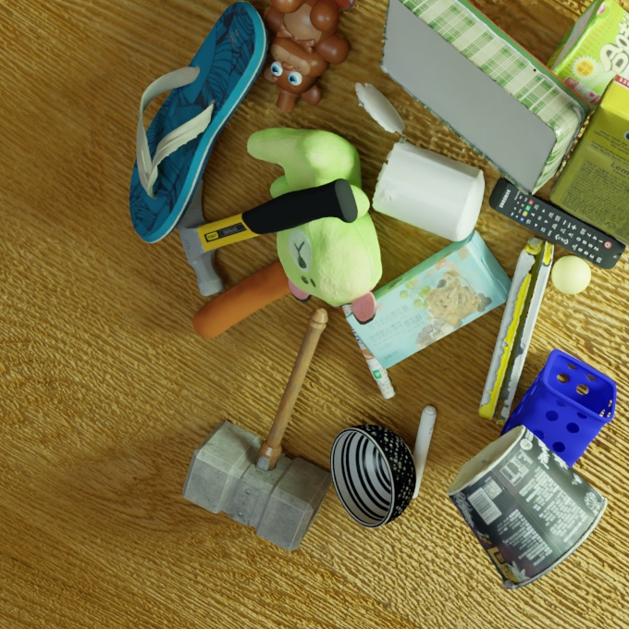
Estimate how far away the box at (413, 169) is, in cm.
84.7
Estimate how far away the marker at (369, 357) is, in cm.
98.3
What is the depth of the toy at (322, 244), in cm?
88.4
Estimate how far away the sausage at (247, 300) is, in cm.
98.8
